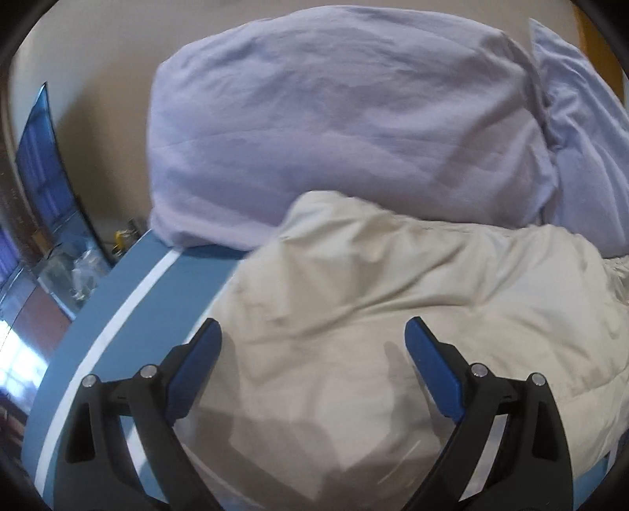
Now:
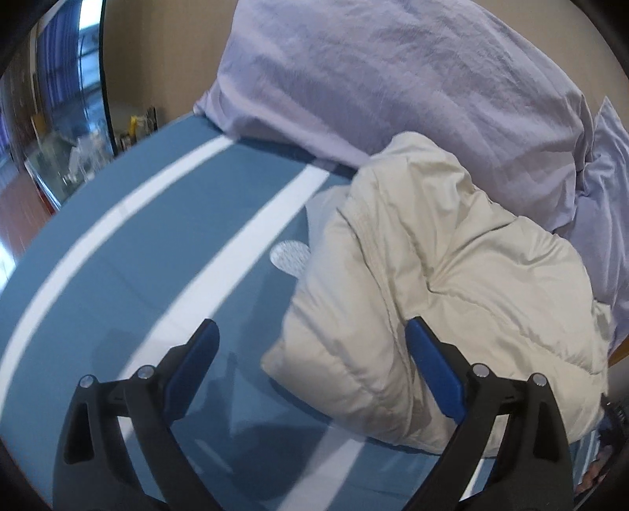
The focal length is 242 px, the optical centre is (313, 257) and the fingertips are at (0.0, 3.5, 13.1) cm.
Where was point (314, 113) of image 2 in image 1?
[229, 208]
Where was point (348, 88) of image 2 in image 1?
[241, 174]
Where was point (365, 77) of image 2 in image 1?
[251, 155]
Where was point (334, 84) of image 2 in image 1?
[229, 174]
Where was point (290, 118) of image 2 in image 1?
[211, 220]
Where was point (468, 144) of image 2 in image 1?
[379, 174]
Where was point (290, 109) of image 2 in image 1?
[208, 211]
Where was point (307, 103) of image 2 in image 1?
[220, 200]
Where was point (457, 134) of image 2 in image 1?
[362, 170]
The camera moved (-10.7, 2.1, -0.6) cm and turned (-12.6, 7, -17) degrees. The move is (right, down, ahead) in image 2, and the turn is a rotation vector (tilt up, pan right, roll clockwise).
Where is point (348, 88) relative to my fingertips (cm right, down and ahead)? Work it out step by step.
Match in image 1: (241, 174)
Lens distortion: too large to triangulate
Depth ≈ 21.8 cm
Right of the camera ≈ 3.9 cm
Down from the camera ≈ -18.7 cm
From the fingertips = (right, down, depth) - fingertips = (3.9, -18.7, 21.8) - (0.0, 3.5, 13.1) = (3.9, -22.2, 8.7) cm
Between the fingers? no
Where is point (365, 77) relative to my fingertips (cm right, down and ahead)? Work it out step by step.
Match in image 1: (251, 155)
Lens distortion: too large to triangulate
Depth ≈ 20.5 cm
Right of the camera ≈ 5.7 cm
Down from the camera ≈ -19.5 cm
From the fingertips = (right, down, depth) - fingertips = (5.7, -19.5, 20.5) - (0.0, 3.5, 13.1) = (5.7, -23.0, 7.4) cm
Between the fingers? no
